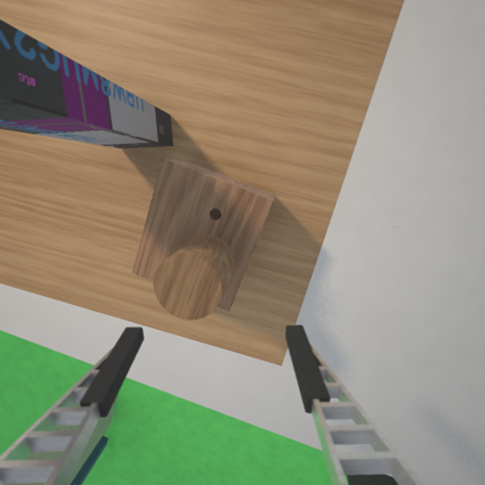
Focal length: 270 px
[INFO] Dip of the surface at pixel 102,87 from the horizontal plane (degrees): 90 degrees
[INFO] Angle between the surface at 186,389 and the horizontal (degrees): 0 degrees
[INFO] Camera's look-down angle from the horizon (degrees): 74 degrees
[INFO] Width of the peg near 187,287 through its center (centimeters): 4.0 cm
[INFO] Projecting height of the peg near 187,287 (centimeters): 5.0 cm
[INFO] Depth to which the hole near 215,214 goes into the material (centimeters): 0.8 cm
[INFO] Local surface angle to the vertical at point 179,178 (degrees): 90 degrees
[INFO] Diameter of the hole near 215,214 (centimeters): 0.9 cm
